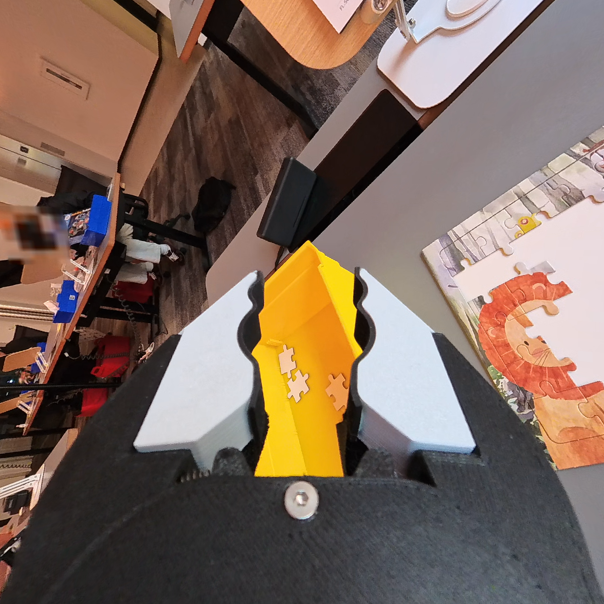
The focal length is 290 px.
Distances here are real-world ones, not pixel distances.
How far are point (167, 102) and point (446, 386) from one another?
5839 millimetres

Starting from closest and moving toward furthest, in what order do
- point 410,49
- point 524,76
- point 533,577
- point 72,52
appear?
point 533,577 < point 524,76 < point 410,49 < point 72,52

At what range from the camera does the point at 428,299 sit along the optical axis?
0.981 feet

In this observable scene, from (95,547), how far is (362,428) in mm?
54

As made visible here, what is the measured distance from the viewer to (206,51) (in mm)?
3589

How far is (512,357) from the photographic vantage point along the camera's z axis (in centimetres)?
23.8

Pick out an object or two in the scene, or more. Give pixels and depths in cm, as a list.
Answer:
- yellow bin [301,330]: 42.8 cm

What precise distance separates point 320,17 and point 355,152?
180 millimetres

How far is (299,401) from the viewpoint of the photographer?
1.331 feet

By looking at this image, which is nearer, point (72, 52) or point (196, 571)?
point (196, 571)

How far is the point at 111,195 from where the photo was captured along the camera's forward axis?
6.793 feet

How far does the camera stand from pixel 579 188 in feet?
0.736

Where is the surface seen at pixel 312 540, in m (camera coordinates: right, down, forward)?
(0.002, 0.037, 0.046)

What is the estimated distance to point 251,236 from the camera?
58.4 cm

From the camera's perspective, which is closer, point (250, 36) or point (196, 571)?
point (196, 571)

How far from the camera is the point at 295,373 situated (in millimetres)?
422

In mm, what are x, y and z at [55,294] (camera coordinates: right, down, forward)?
(-2077, -65, 2508)

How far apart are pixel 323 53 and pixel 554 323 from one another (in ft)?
1.021
